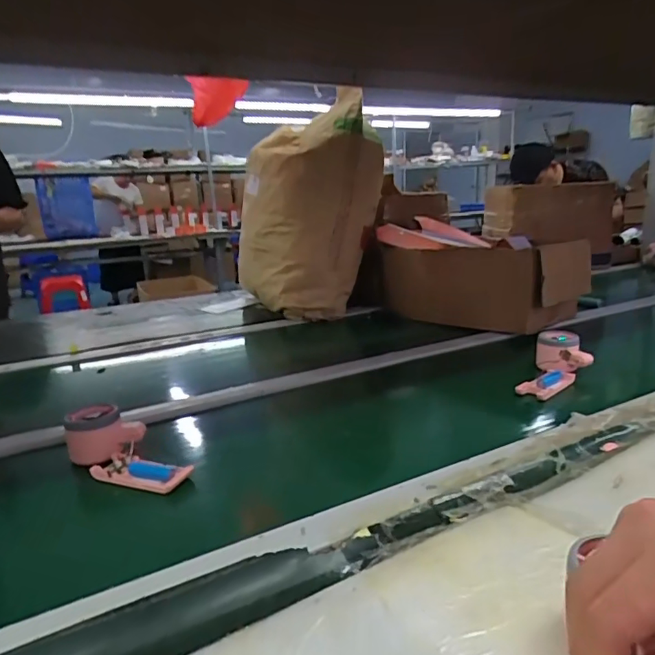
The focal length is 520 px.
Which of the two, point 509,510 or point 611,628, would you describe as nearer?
point 611,628

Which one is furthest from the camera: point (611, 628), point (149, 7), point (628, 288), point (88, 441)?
point (628, 288)

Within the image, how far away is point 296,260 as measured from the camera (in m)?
1.114

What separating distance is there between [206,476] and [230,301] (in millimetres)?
727

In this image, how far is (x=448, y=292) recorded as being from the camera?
3.917 ft

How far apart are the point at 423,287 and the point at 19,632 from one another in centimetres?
99.4

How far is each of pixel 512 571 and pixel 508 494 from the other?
0.365 ft

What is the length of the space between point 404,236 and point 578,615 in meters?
0.951

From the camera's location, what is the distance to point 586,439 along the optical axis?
544mm

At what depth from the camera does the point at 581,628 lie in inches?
8.86

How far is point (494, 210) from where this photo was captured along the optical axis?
1769 mm

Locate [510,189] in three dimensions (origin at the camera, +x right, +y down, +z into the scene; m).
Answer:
(0.601, -0.452, 1.708)

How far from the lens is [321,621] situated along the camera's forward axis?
32.8cm

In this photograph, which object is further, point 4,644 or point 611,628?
point 4,644

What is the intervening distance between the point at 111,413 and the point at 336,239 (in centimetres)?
66.3

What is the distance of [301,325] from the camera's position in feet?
3.676

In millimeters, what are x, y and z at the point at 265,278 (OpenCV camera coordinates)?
(-142, -112, 1193)

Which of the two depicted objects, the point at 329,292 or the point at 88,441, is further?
the point at 329,292

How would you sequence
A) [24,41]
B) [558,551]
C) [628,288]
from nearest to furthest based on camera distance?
[558,551] → [24,41] → [628,288]

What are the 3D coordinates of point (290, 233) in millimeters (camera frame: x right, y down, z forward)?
(-81, -204, 1133)

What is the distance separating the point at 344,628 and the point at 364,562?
69 millimetres

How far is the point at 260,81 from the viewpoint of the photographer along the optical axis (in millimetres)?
1087

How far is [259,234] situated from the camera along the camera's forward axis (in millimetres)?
1171
